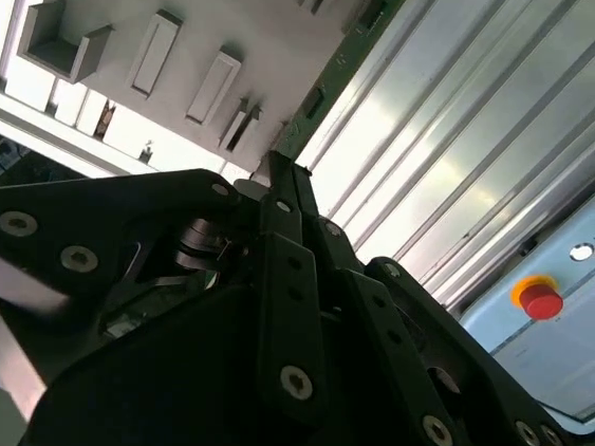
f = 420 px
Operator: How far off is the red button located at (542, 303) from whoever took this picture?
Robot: Roughly 337 mm.
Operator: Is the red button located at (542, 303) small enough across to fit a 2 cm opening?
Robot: No.
